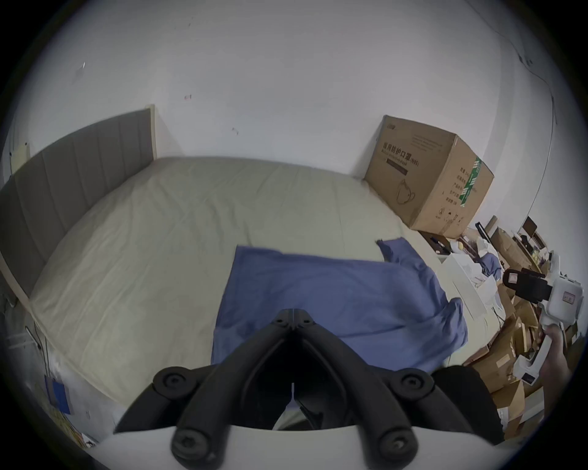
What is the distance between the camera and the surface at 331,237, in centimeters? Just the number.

52.4

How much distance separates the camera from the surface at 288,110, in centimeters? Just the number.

85.0

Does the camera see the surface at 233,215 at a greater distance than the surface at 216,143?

Nope.

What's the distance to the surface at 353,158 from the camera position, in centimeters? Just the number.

107.4

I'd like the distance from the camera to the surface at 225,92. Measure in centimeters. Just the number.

73.0

